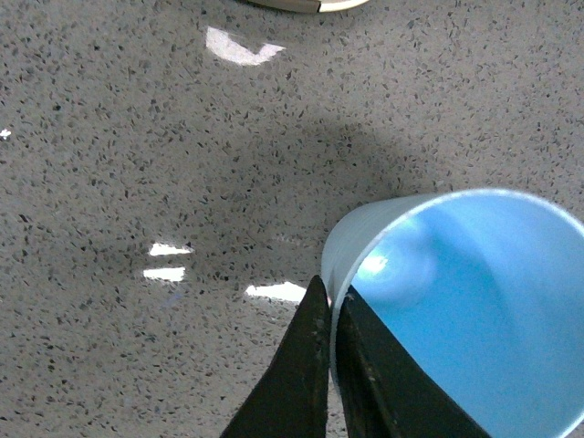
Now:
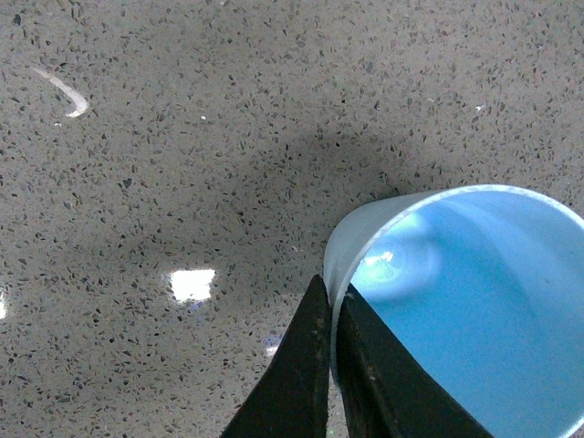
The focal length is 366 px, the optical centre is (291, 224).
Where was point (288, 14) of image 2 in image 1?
out of view
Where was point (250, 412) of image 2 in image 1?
on the gripper
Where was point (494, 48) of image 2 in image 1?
out of view
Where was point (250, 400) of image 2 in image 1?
on the gripper
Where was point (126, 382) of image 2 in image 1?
hidden
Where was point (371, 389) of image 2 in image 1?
on the gripper
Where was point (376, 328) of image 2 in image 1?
on the gripper
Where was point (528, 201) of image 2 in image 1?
moved
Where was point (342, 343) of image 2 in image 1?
on the gripper
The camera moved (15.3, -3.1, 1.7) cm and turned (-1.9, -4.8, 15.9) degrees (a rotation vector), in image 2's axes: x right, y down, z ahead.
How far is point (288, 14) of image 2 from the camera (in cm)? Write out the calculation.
In image 1: out of view, so can't triangulate
Depth ≈ 15.9 cm
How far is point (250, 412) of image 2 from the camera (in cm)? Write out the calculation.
In image 1: it moves with the camera, so can't triangulate
Depth ≈ 5.8 cm
